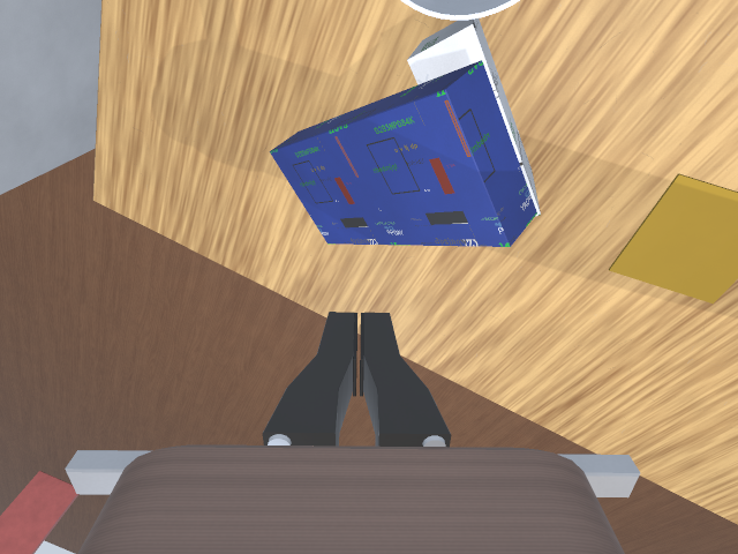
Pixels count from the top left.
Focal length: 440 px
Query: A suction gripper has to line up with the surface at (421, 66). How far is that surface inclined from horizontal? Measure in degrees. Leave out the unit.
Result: 0
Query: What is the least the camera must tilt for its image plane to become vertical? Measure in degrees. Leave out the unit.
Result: 52
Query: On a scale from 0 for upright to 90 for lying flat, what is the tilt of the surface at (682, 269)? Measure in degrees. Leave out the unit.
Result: 90
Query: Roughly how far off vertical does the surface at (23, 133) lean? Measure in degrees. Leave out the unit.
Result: 0
